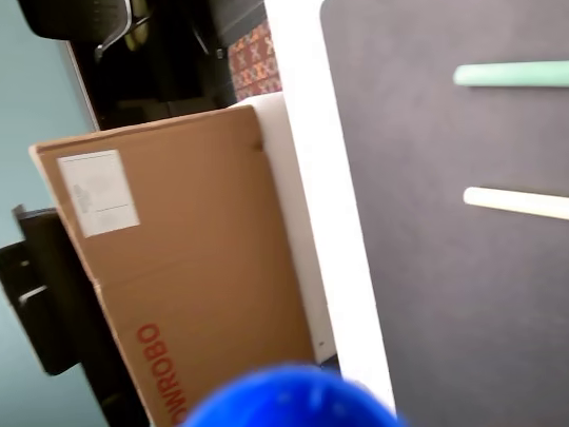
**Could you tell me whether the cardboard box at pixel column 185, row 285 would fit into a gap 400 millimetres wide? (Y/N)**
Y

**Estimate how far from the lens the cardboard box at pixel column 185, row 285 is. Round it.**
The depth is 42 centimetres.

